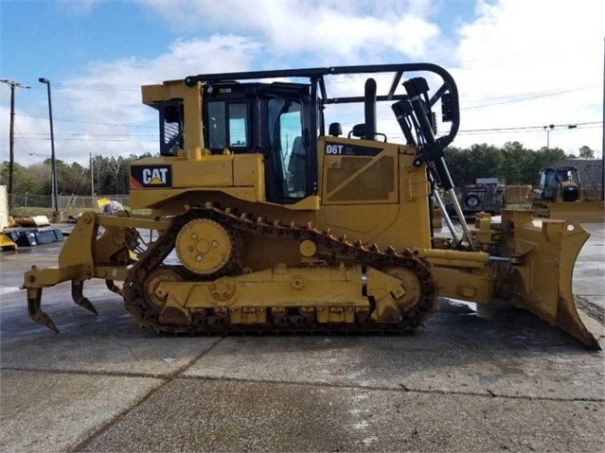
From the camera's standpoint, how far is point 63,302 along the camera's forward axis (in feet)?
27.0

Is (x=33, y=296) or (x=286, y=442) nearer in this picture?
(x=286, y=442)

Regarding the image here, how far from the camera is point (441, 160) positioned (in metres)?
6.22

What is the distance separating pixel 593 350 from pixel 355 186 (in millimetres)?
3091

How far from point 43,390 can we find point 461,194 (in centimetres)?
3446

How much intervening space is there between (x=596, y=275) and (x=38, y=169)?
82.9 metres

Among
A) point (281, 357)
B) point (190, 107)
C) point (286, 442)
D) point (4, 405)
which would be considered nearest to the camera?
point (286, 442)

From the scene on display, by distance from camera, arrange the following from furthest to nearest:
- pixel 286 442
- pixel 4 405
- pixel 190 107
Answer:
1. pixel 190 107
2. pixel 4 405
3. pixel 286 442

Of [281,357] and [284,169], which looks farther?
[284,169]

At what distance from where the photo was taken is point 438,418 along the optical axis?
3578 millimetres

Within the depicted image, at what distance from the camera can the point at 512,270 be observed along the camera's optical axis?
6.11 meters

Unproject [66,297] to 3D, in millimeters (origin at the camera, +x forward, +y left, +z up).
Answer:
(8672, 4121, -1241)

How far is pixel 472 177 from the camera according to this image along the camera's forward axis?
61.1 metres

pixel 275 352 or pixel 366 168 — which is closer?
pixel 275 352

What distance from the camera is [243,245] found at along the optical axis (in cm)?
607

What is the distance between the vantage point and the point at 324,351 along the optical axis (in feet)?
16.9

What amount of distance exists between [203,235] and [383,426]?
9.84ft

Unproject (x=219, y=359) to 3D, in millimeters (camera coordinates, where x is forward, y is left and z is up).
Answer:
(4906, 824, -1320)

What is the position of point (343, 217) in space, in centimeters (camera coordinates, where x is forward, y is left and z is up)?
(621, -51, 11)

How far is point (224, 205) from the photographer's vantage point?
19.4ft

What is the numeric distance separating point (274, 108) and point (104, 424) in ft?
12.8

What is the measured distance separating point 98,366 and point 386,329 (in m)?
3.05

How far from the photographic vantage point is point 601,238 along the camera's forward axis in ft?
54.5
